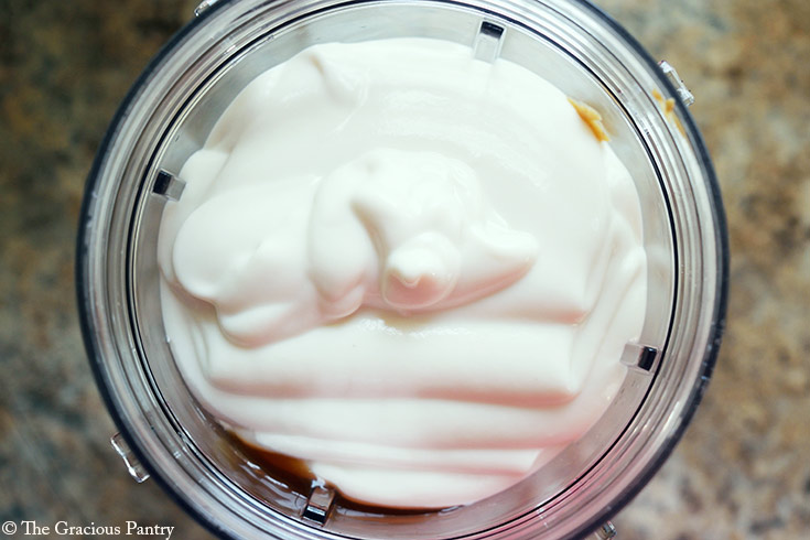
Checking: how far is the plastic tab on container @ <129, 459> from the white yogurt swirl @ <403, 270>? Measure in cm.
7 cm.
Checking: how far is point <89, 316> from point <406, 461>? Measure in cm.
6 cm.
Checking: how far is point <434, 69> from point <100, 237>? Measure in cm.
6 cm.
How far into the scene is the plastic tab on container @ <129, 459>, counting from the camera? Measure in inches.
8 in.
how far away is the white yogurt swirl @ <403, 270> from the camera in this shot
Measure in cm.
17 cm.
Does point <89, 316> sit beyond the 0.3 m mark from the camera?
Nope.
